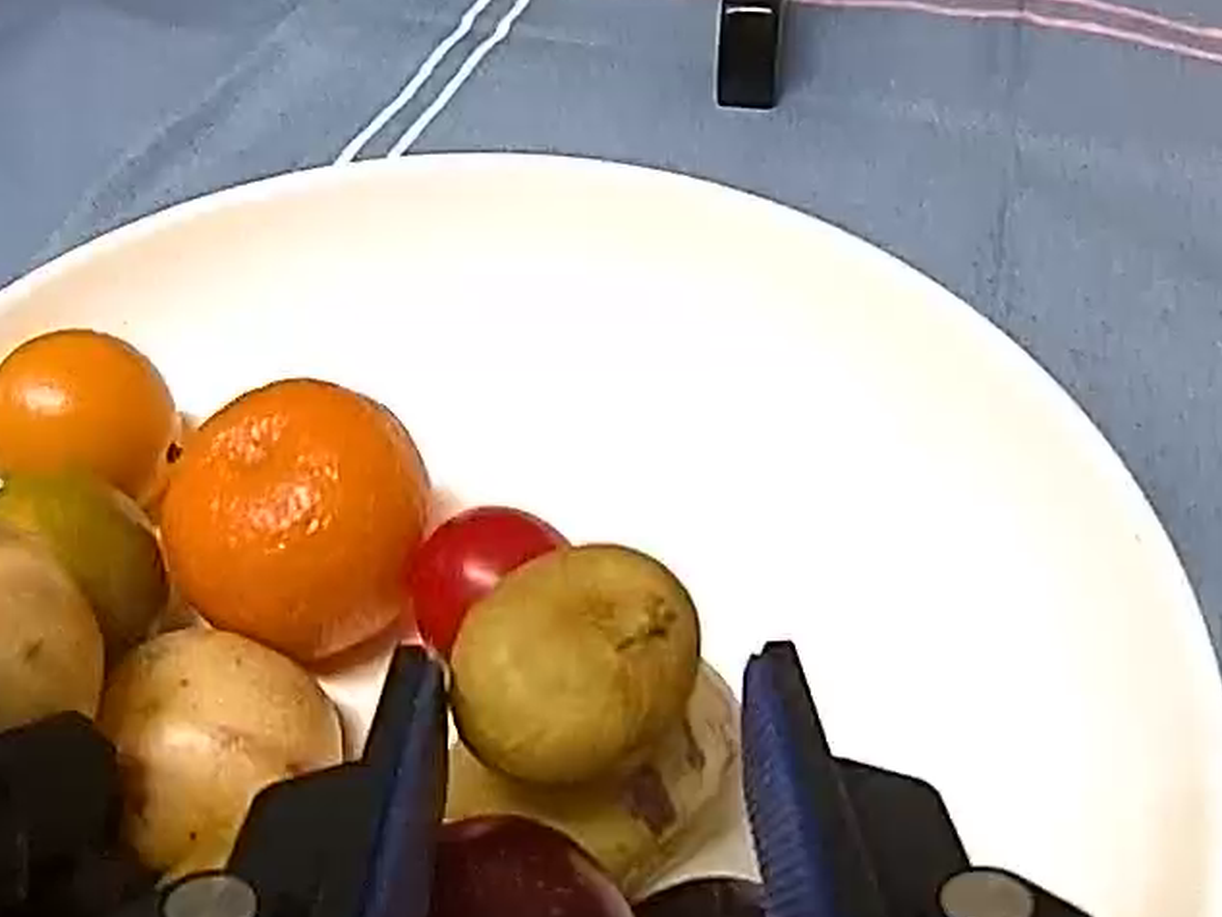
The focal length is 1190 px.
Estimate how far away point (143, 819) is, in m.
0.147
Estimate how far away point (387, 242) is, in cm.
24.4
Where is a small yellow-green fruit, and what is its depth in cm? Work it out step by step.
Pixel: (578, 663)
Edge pixels: (557, 550), (598, 784)
Apparent size = √((598 − 557)² + (784 − 550)²) = 238 px
Actual size ≈ 3.1 cm
Depth = focal length × actual size ÷ apparent size = 1190 × 3.1 ÷ 238 = 15.5 cm
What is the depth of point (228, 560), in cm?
17.1
